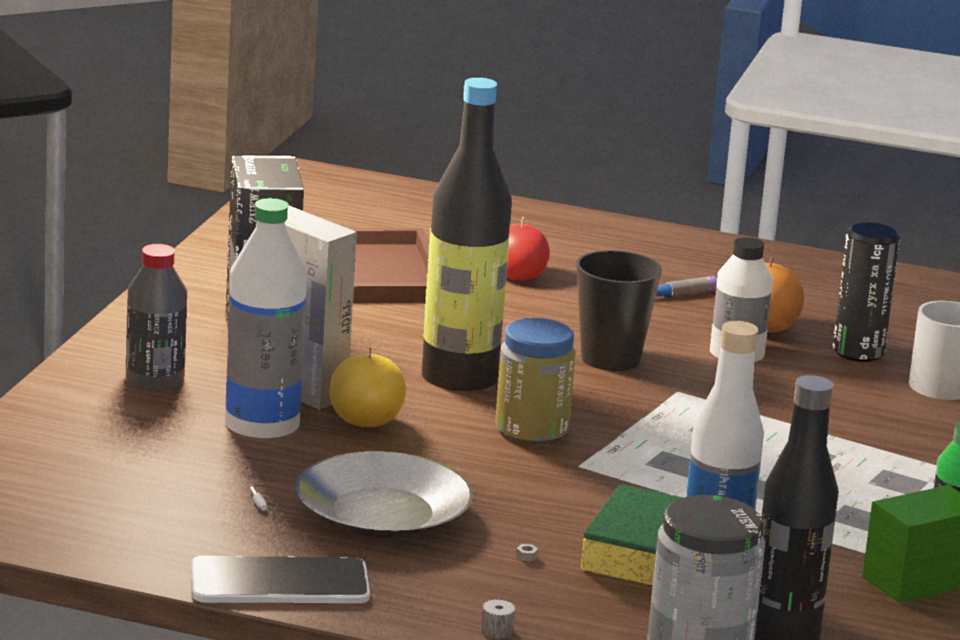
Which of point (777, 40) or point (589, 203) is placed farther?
point (589, 203)

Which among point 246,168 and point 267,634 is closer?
point 267,634

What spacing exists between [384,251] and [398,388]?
0.45m

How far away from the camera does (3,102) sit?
442.9 cm

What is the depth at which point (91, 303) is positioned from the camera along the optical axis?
16.165 ft

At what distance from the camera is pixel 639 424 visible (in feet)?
9.49

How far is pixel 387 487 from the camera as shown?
107.15 inches

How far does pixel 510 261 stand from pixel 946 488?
0.69 metres

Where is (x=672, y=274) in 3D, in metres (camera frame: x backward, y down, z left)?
(-3.253, -0.049, -0.206)

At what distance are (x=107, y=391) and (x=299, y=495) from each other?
31.2 cm

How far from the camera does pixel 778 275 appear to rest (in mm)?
3090

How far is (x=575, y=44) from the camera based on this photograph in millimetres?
6378

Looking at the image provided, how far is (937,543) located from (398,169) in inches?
122.02

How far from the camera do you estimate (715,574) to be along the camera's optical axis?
7.883 ft

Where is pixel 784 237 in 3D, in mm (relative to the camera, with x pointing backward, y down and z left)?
(-5417, -147, -543)

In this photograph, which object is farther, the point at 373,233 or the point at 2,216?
the point at 2,216

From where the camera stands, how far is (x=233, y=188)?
297.3cm
